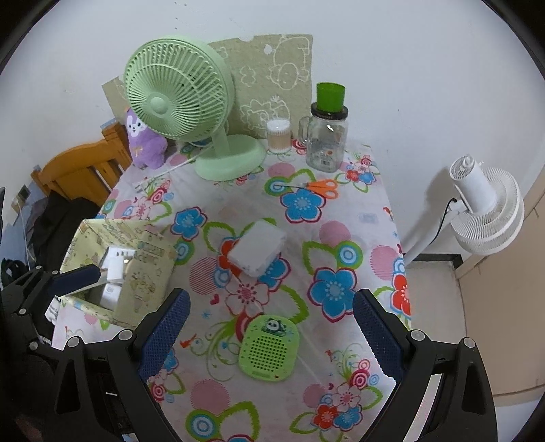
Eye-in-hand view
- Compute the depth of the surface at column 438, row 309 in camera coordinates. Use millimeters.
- Around 859 mm.
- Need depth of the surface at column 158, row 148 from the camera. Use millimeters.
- Approximately 468 mm.
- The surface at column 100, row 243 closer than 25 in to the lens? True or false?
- true
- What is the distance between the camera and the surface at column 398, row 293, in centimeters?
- Approximately 27.3 cm.
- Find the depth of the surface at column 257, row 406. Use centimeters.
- The surface at column 257, row 406 sits about 20.4 cm away.
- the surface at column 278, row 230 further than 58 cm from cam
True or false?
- false
